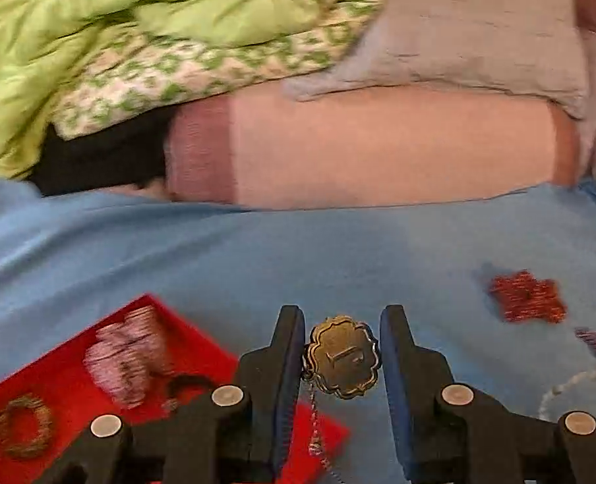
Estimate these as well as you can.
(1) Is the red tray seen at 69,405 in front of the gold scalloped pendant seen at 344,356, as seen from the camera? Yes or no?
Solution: no
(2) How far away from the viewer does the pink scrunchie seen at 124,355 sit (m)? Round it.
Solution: 0.32 meters
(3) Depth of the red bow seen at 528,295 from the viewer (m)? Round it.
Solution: 0.42 meters
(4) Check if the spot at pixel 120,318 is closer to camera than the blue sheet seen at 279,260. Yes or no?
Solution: yes
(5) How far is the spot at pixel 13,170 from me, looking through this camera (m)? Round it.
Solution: 0.51 meters
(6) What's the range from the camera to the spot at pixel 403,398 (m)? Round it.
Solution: 0.08 meters
